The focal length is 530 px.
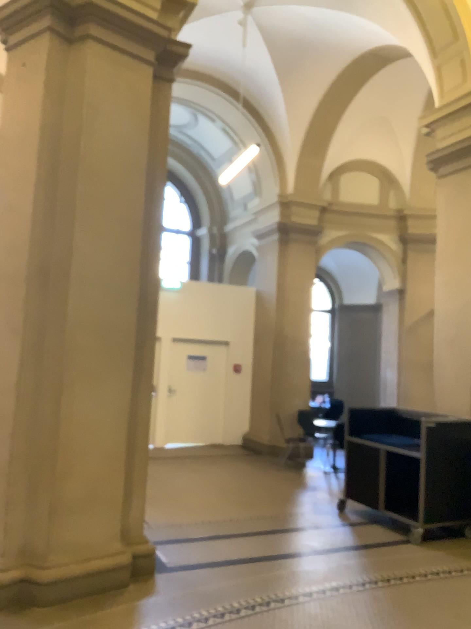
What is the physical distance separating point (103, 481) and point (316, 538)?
2.17 metres

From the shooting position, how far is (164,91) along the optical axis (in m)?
4.44

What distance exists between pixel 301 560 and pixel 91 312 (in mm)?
2650

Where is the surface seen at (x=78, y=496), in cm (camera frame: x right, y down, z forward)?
(-109, 132, 370)

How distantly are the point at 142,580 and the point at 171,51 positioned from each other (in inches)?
162

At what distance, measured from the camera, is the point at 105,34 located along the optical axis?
3.93 m

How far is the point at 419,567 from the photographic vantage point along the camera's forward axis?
4.36m

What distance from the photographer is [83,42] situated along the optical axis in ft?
12.7

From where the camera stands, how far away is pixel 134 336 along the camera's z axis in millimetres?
4008

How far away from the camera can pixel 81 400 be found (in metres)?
3.76

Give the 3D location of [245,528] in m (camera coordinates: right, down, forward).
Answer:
(0.10, 2.07, 4.97)

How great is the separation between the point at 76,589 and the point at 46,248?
2.34 meters

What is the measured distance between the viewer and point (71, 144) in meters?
3.79

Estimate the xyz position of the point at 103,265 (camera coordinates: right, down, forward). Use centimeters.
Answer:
(-97, -31, 391)

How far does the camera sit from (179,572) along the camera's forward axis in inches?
158

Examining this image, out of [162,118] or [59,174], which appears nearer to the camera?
[59,174]

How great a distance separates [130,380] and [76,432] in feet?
1.76

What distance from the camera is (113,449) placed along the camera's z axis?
3.92 meters

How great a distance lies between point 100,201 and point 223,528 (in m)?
3.13
